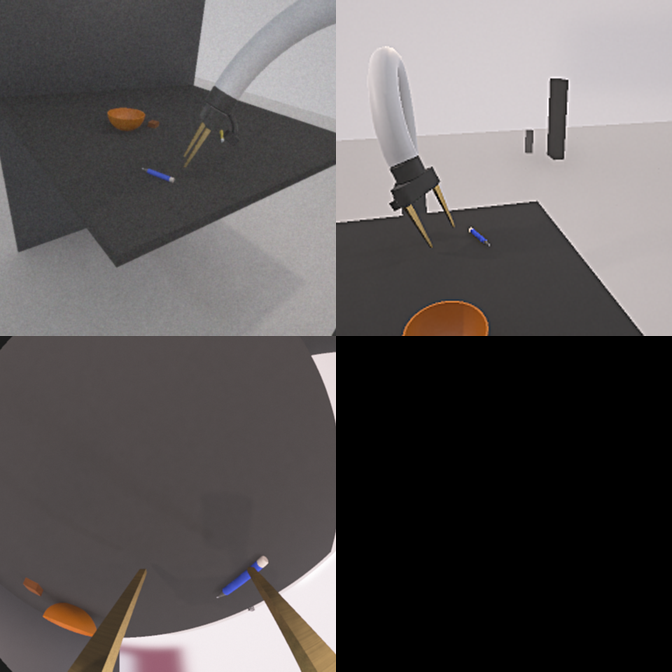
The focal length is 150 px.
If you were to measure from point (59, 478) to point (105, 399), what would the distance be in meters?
0.058

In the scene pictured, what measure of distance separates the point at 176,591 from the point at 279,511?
5.73 inches

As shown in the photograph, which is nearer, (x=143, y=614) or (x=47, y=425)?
(x=47, y=425)

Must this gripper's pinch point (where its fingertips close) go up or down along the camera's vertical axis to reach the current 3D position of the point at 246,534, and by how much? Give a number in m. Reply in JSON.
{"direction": "up", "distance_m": 0.026}

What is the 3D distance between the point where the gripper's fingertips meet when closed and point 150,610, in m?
0.168

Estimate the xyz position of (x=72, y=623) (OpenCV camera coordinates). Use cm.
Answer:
(-17.7, 20.6, 16.7)

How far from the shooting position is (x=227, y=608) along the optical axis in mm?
226

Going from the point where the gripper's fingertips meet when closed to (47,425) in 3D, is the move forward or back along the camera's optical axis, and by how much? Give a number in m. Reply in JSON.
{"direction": "back", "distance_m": 0.042}

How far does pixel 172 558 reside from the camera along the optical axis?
0.124 meters

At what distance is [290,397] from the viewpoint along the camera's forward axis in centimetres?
5.3

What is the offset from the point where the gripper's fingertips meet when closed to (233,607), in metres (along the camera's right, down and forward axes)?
(0.102, 0.156, 0.124)

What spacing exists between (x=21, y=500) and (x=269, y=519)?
217mm

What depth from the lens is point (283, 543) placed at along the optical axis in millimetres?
125

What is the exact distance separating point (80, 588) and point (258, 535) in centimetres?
22.9

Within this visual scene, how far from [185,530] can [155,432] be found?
6.8cm

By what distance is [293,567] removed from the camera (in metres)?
0.167

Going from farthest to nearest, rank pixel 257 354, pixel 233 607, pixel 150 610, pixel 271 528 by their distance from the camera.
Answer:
pixel 233 607
pixel 150 610
pixel 271 528
pixel 257 354

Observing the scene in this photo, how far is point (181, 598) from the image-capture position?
17.6 cm

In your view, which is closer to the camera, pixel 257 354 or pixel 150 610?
pixel 257 354

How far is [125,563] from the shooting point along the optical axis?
127 mm

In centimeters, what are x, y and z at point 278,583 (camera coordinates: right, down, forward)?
(19.9, 14.9, 19.3)

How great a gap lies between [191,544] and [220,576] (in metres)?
0.072

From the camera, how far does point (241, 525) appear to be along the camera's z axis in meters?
0.107

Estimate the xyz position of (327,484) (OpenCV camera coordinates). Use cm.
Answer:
(15.7, -2.0, 8.6)

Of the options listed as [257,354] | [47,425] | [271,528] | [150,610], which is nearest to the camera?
[257,354]

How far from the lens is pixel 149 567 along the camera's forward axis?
0.430 feet
